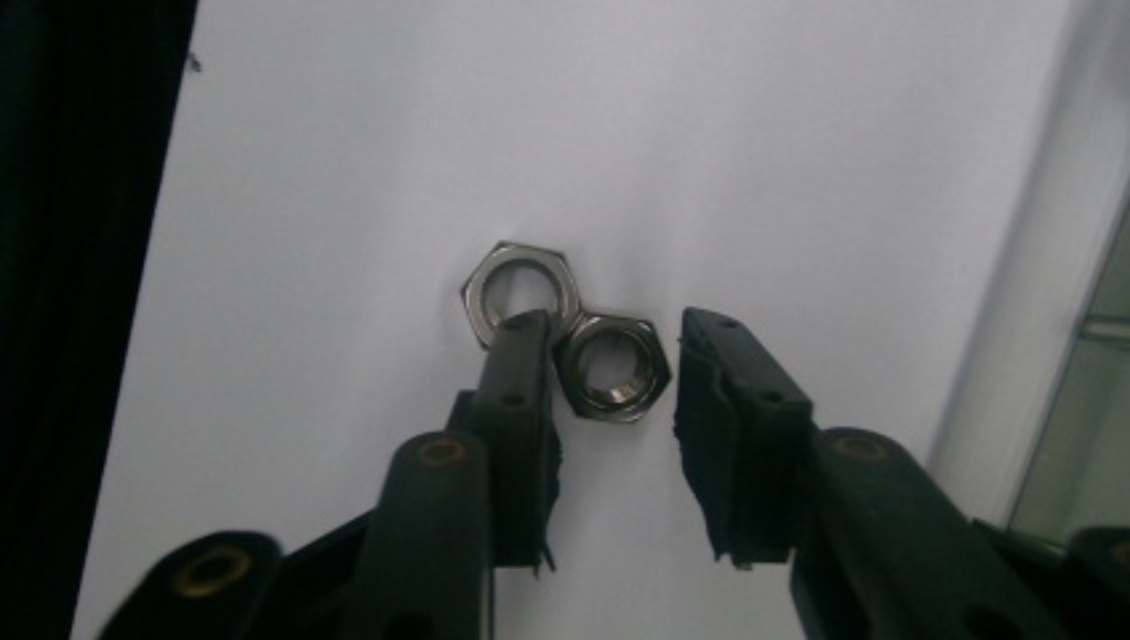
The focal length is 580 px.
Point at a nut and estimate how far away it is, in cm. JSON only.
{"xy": [616, 404], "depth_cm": 9.9}
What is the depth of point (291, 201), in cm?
11.5
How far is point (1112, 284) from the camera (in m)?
0.12
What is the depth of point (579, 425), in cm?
12.2
